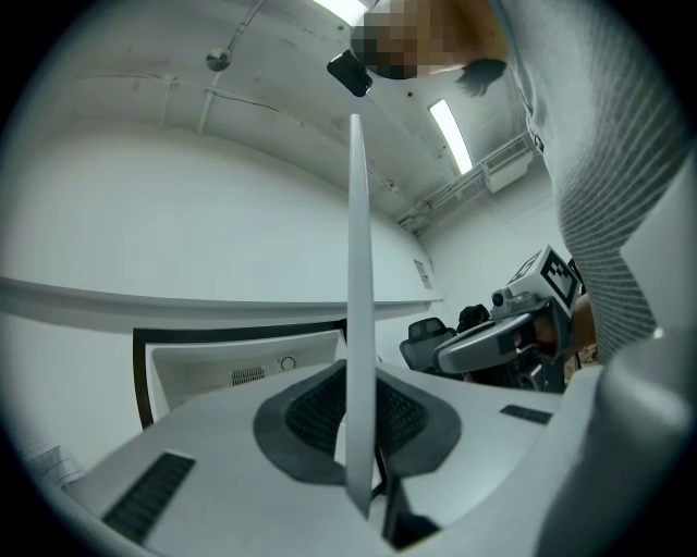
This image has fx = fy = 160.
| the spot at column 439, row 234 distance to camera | 289 cm |
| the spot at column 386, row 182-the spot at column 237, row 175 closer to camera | the spot at column 237, row 175 |
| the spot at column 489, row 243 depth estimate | 229 cm |
